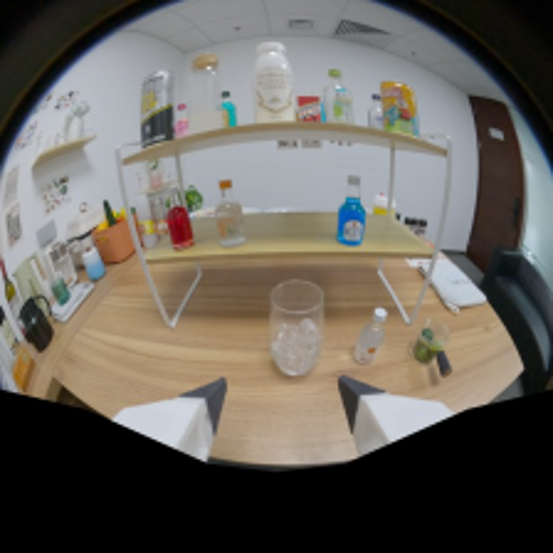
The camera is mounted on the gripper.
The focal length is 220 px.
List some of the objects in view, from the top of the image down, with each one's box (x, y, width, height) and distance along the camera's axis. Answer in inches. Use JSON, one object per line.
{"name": "small clear bottle", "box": [222, 91, 15, 37], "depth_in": 11.3}
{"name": "small clear bottle", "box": [368, 94, 15, 34], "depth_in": 10.2}
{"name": "two-tier wooden shelf", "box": [116, 121, 336, 207], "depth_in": 13.8}
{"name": "blue liquid bottle", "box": [336, 175, 29, 72], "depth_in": 10.7}
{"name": "clear bottle with orange cap", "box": [215, 180, 29, 67], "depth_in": 11.1}
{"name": "small clear bottle", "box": [151, 195, 17, 42], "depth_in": 27.3}
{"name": "red liquid bottle", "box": [168, 198, 27, 51], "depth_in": 11.6}
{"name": "glass cup with ice", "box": [269, 279, 54, 96], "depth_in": 11.6}
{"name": "small clear bottle", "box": [356, 309, 32, 56], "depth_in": 10.7}
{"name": "small glass with limes", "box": [412, 318, 37, 47], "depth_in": 10.4}

